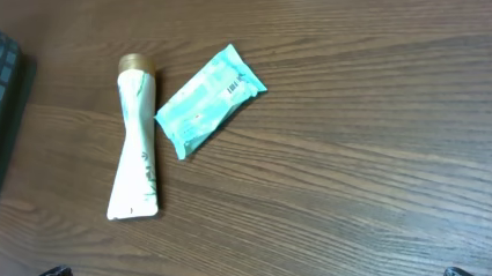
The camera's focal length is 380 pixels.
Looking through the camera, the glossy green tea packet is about seventeen inches away.
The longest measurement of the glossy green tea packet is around five inches.
